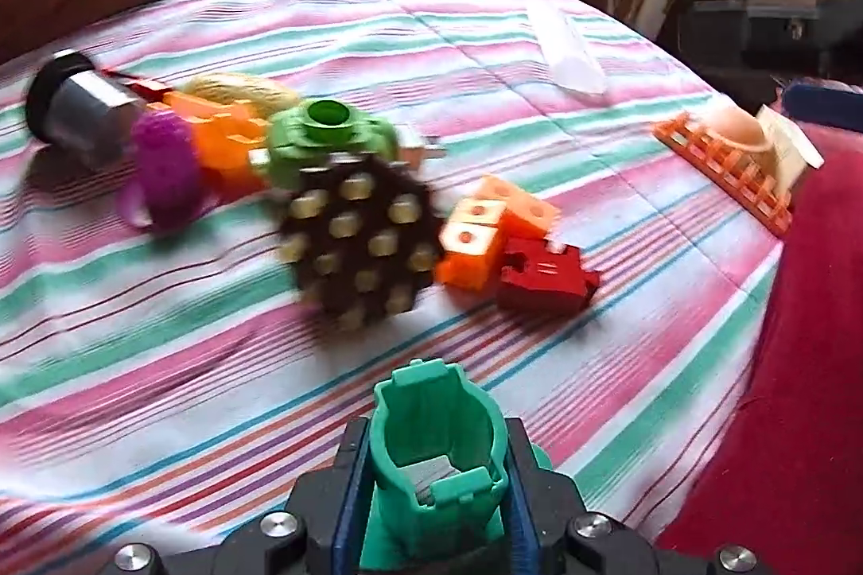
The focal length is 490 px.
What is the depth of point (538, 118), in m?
0.330
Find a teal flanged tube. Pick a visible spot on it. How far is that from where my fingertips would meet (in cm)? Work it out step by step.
Where the fingertips would meet: at (430, 431), depth ≈ 13.1 cm
Teal flanged tube: at (429, 413), depth ≈ 13.0 cm
Forward = object depth - fingertip depth = 13.0 - 13.1 = -0.1 cm
Right of the fingertips ≈ 0.0 cm
Down from the fingertips ≈ -0.5 cm
Straight-line distance = sqrt(forward^2 + right^2 + down^2) = sqrt((-0.1)^2 + 0.0^2 + (-0.5)^2) = 0.5 cm
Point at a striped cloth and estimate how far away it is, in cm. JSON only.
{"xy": [58, 387], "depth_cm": 14.4}
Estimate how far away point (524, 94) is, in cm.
35.1
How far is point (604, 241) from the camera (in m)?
0.260
